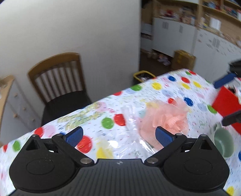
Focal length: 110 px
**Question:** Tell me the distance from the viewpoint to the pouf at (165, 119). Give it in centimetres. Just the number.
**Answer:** 21.2

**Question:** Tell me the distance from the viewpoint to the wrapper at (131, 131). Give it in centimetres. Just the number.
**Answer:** 28.8

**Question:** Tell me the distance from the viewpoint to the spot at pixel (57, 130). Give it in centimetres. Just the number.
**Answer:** 28.8

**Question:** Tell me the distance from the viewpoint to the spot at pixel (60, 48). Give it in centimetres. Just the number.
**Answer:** 69.4

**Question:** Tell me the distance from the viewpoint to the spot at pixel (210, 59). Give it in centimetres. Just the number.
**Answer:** 130.1

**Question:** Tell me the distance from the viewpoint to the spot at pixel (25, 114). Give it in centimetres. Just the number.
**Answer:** 58.2

